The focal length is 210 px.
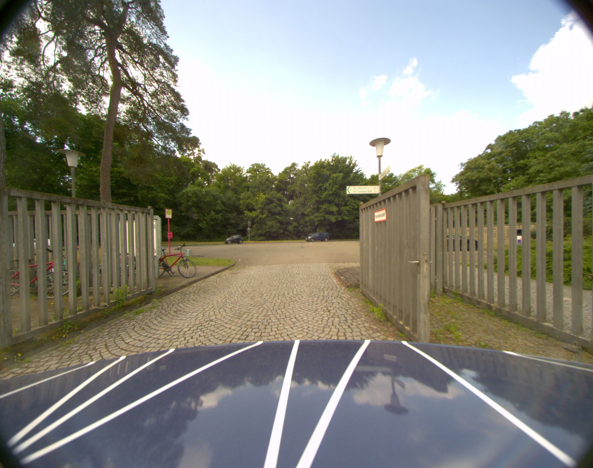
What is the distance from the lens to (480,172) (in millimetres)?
37296

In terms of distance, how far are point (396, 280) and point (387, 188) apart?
168 feet

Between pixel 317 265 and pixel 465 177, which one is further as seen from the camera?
pixel 465 177

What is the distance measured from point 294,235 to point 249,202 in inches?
501

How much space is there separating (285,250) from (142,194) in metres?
26.0

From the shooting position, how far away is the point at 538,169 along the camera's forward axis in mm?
25535

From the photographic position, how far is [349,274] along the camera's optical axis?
303 inches

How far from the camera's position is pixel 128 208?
94.3ft

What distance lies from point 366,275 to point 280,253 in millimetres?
13356

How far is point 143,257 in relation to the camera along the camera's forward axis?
5.16m

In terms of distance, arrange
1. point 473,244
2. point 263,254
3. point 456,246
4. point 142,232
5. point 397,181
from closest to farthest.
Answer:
1. point 473,244
2. point 456,246
3. point 142,232
4. point 263,254
5. point 397,181

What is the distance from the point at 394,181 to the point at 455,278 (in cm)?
5309

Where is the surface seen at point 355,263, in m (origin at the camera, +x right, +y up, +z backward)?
(3.18, -1.50, -11.52)

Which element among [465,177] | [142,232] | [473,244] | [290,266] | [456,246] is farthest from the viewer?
[465,177]

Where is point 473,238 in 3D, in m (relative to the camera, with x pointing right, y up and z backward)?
(3.49, -0.04, -4.14)

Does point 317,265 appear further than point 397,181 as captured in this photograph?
No

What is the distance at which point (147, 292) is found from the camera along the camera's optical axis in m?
5.22

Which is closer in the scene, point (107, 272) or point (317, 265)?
point (107, 272)

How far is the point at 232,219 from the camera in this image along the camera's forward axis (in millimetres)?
46419

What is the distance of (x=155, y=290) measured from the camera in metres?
5.95

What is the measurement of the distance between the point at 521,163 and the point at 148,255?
4966 centimetres

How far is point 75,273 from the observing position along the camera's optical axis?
11.9 feet

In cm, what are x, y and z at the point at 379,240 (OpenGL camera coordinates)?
(150, -8, -382)
